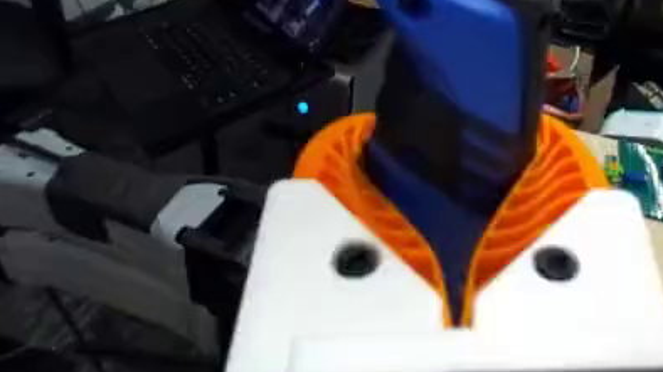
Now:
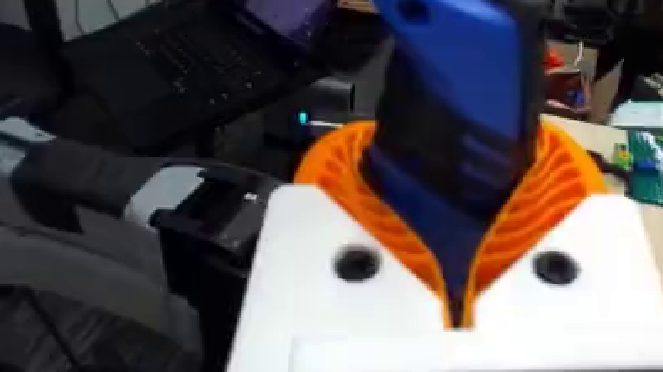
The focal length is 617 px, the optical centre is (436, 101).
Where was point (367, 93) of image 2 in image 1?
[367, 86]
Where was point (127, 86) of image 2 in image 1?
[136, 82]
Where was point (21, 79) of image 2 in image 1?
[23, 59]
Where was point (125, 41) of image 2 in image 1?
[134, 35]
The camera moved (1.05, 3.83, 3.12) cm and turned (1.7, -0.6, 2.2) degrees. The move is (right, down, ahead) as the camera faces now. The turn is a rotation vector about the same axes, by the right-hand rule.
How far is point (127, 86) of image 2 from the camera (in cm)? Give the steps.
Same point in image 1: (136, 82)
Lens distortion: small
With the camera's turn undone = (136, 82) rotated by (-1.7, 0.6, -2.2) degrees = (144, 112)
Disparity in y = 112 - 86 = 26 px
Pixels from centre = 112 - 101 = 11 px
Depth = (focal length * move down - pixels from centre * move ahead) / disparity = (617 * 3.83 - 11 * 3.12) / 26 = (2363.11 - 34.32) / 26 = 2328.79 / 26 = 89.6 cm
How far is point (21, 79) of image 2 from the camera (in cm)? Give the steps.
Same point in image 1: (23, 59)
Lens distortion: small
With the camera's turn undone = (23, 59) rotated by (-1.7, 0.6, -2.2) degrees = (32, 93)
Disparity in y = 93 - 79 = 14 px
Pixels from centre = 93 - 101 = -8 px
Depth = (focal length * move down - pixels from centre * move ahead) / disparity = (617 * 3.83 - (-8) * 3.12) / 14 = (2363.11 - (-24.96)) / 14 = 2388.07 / 14 = 170.6 cm
